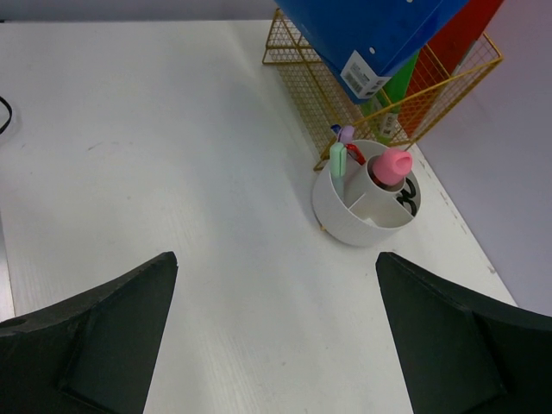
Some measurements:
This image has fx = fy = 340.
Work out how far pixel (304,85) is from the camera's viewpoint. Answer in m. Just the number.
0.665
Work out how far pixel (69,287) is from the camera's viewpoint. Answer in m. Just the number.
0.398
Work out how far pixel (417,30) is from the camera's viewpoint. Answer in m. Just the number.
0.321
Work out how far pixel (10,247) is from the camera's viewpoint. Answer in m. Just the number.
0.399
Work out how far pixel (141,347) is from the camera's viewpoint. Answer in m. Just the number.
0.111
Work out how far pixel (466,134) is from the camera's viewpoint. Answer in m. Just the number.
0.589
